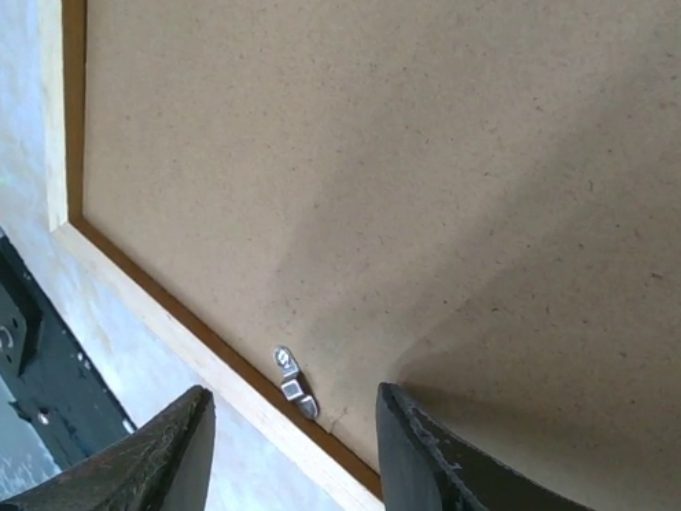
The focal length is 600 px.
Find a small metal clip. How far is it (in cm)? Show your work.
Location: (295, 392)
Opposite edges: (276, 351), (310, 420)
Size in pixels = sqrt((310 - 276)**2 + (420 - 351)**2) = 77 px
Actual size ~ 2.3 cm
Distance = focal length * actual size / size in pixels = 600 * 2.3 / 77 = 17.9 cm
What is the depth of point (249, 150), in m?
0.158
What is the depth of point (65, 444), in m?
0.356
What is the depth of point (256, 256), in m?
0.170
